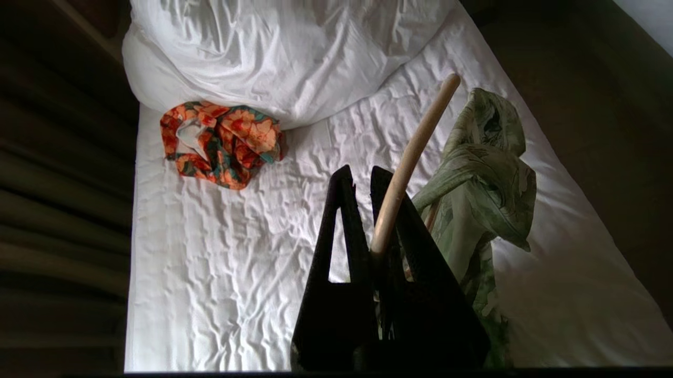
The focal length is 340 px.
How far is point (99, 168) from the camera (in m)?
1.661
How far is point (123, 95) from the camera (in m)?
1.876
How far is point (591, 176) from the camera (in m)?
1.244
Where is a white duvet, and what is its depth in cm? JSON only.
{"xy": [225, 240], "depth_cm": 92.3}
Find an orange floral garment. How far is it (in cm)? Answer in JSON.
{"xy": [239, 135], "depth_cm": 92.2}
